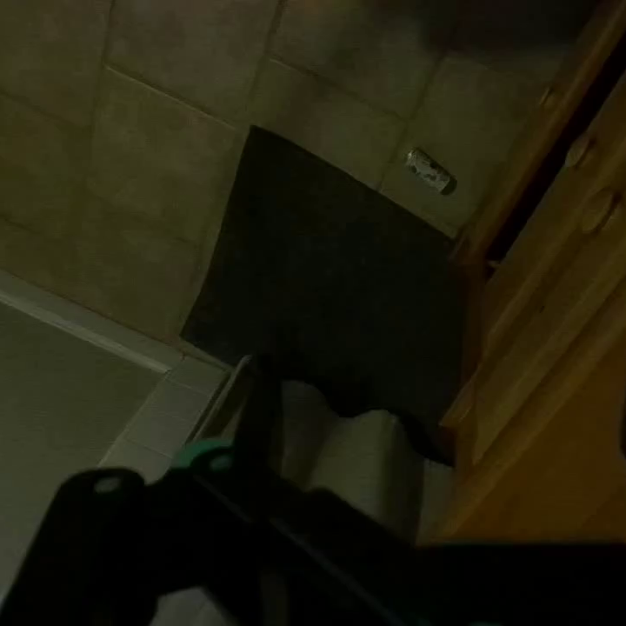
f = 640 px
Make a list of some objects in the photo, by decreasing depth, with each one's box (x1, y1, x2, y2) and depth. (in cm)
1. dark gray mat: [182, 129, 463, 423], 140.4 cm
2. small cylindrical can: [405, 148, 456, 195], 121.5 cm

